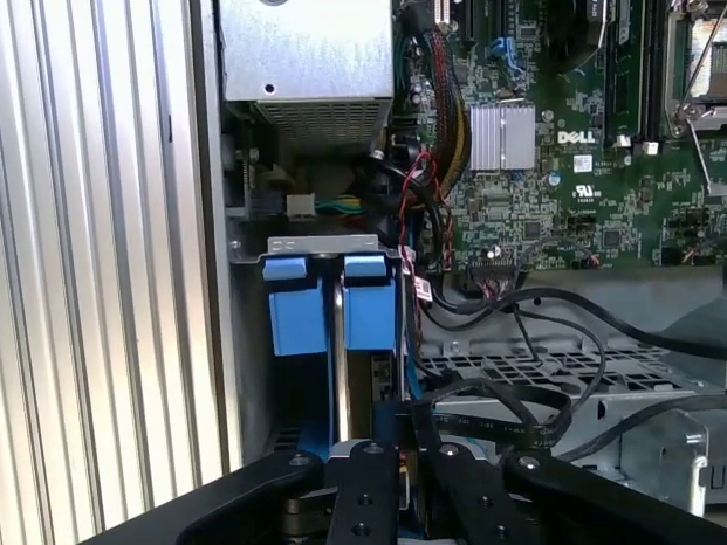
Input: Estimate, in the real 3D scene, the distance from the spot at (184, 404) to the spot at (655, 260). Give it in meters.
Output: About 0.366 m.
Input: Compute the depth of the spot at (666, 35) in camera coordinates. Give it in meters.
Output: About 0.312 m.
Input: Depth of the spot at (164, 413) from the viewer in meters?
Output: About 0.349 m.
